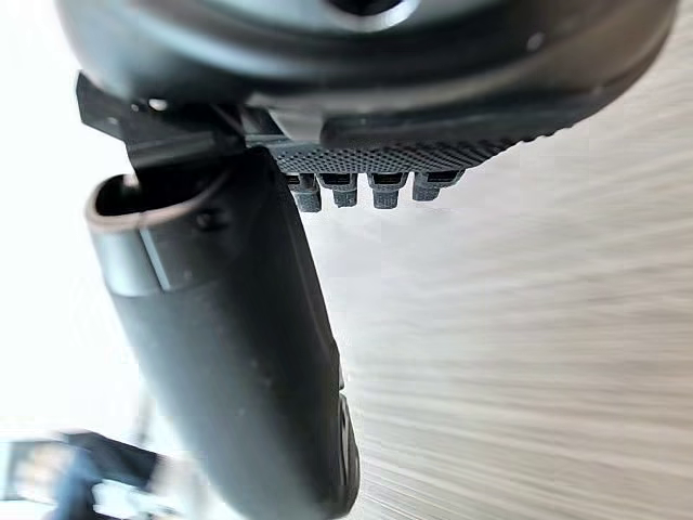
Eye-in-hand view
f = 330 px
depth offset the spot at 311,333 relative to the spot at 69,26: 1 inch
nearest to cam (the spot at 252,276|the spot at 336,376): The spot at 252,276
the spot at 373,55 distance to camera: 2 inches
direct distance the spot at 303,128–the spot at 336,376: 2 inches
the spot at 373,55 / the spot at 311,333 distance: 2 inches
